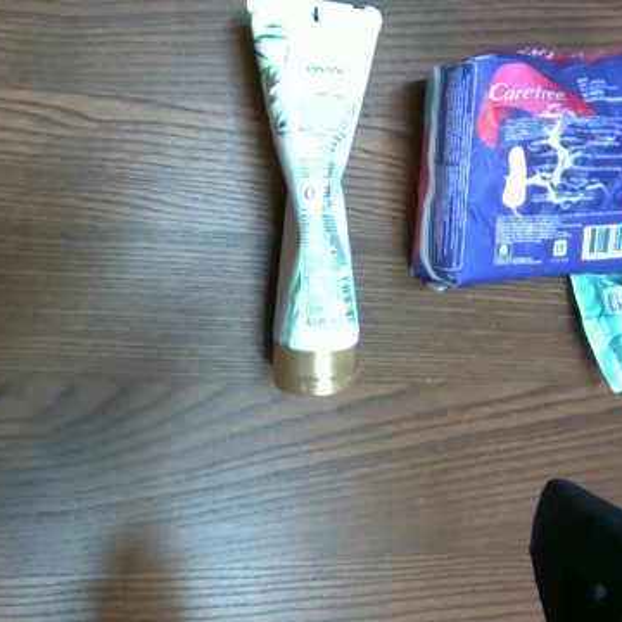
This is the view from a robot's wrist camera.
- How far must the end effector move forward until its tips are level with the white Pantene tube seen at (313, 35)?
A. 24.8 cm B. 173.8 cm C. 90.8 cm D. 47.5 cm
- A
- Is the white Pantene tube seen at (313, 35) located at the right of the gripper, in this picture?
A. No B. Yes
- B
